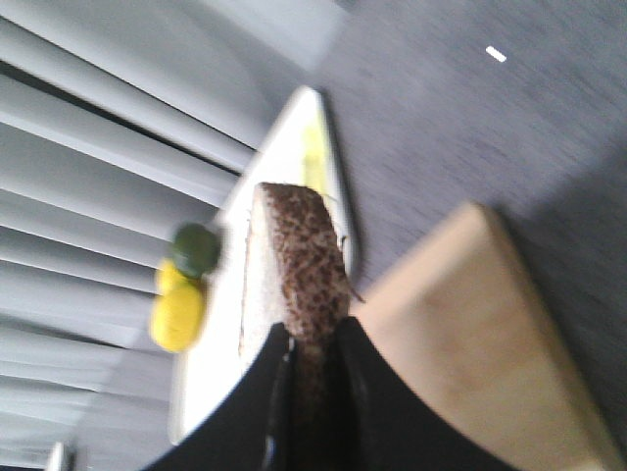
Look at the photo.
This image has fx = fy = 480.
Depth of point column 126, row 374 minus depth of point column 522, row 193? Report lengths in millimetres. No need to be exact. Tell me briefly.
Around 642 millimeters deeper.
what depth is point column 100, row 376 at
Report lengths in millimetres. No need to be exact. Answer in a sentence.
It's roughly 1080 millimeters from the lens.
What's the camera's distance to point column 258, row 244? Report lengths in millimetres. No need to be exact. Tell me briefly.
About 143 millimeters from the camera.
